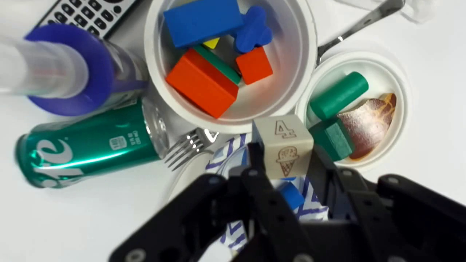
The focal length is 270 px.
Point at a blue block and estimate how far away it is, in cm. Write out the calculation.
Position in the image: (253, 35)
Edge pixels: (231, 35), (265, 24)
Span in pixels = √((265 − 231)² + (35 − 24)²) = 36 px
Actual span ≈ 3.3 cm
Depth = focal length × actual span / span in pixels = 270 × 3.3 / 36 = 24.8 cm
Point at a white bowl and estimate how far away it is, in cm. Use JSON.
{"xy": [267, 97], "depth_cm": 27.3}
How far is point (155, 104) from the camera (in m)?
0.267
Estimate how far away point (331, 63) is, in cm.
30.2
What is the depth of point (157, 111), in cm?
27.0
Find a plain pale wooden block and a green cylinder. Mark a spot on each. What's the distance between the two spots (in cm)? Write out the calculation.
Plain pale wooden block: at (280, 133), depth ≈ 15.7 cm
Green cylinder: at (342, 94), depth ≈ 29.9 cm
Offset in the image plane ≈ 10.3 cm
Depth offset = 29.9 − 15.7 = 14.2 cm
Distance = √(offset in the image plane² + depth offset²) = √(10.3² + 14.2²) = 17.5 cm
